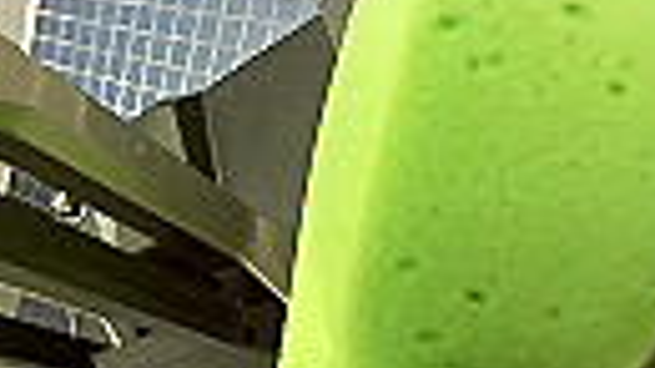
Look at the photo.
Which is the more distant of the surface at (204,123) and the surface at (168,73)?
surface at (168,73)
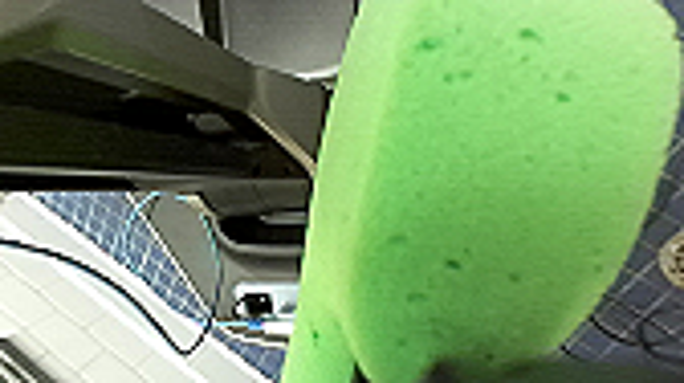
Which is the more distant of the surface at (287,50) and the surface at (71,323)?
surface at (71,323)
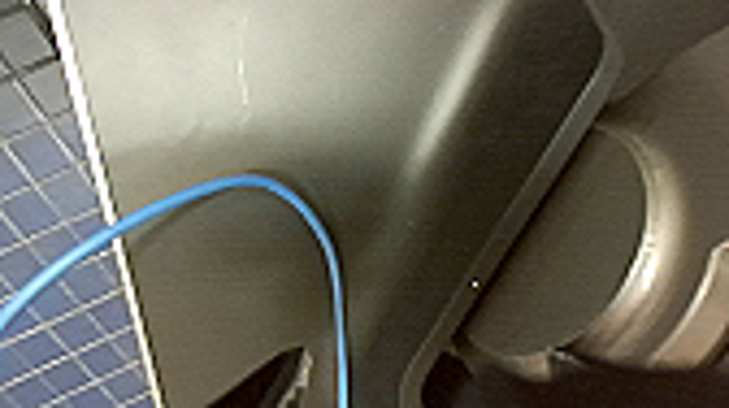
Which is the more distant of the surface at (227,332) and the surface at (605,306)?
surface at (227,332)
